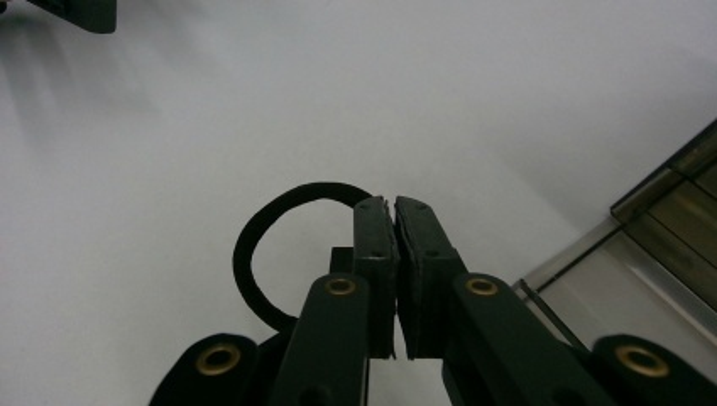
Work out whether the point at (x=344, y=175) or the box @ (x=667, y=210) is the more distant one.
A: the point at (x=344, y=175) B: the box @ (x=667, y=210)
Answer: A
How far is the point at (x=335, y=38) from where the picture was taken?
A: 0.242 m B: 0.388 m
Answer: A
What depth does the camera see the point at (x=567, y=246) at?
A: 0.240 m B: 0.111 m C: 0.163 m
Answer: C
